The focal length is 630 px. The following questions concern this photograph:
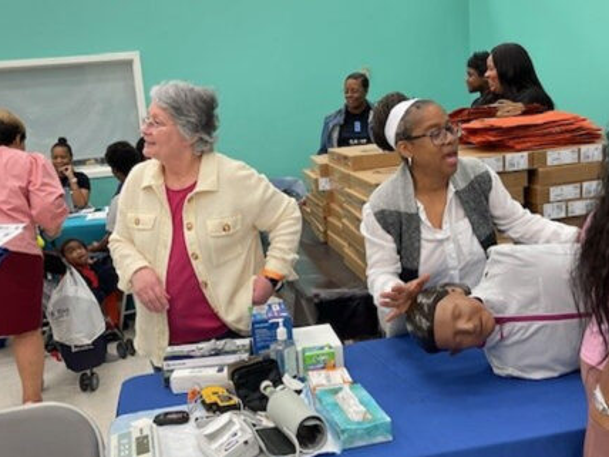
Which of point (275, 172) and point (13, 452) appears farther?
point (275, 172)

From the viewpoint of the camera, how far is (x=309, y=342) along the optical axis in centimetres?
170

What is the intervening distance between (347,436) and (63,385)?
8.64 ft

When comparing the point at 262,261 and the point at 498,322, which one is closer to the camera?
the point at 498,322

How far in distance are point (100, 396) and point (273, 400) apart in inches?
87.4

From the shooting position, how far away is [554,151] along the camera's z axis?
237cm

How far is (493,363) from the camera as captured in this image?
1.58 meters

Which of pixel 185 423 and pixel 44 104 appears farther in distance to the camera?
pixel 44 104

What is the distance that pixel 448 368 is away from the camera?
1640 millimetres

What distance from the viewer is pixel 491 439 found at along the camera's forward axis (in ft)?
4.24

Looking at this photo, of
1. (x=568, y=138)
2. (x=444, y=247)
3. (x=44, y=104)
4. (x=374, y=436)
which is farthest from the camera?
(x=44, y=104)

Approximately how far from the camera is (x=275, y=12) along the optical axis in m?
5.22

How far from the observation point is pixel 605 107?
363cm

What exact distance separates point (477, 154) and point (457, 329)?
1.04 metres

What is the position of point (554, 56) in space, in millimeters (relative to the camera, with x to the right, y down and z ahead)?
(1645, -1134, 4103)

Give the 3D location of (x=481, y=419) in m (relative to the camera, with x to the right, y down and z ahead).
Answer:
(0.39, 0.42, 1.38)

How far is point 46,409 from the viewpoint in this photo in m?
1.42

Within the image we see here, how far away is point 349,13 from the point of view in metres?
5.33

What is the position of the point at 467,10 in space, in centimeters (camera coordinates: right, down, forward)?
(143, -191, 548)

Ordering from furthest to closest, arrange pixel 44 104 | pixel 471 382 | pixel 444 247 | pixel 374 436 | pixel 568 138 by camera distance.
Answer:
pixel 44 104 → pixel 568 138 → pixel 444 247 → pixel 471 382 → pixel 374 436

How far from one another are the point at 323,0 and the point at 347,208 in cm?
290

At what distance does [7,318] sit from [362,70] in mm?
3593

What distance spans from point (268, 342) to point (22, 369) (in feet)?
6.06
